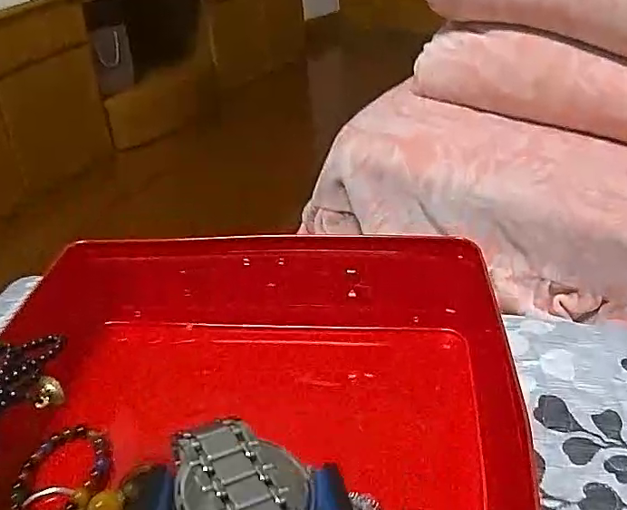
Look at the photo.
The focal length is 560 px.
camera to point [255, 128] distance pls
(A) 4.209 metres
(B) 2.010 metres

B

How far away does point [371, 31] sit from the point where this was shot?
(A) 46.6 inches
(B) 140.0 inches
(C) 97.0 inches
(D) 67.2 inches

B

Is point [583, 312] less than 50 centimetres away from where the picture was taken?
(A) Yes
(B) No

B

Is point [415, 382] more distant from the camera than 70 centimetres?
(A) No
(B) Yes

A

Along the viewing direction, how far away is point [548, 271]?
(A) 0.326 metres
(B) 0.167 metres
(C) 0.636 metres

C

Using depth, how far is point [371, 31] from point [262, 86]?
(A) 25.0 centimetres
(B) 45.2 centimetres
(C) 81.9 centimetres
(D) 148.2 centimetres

D

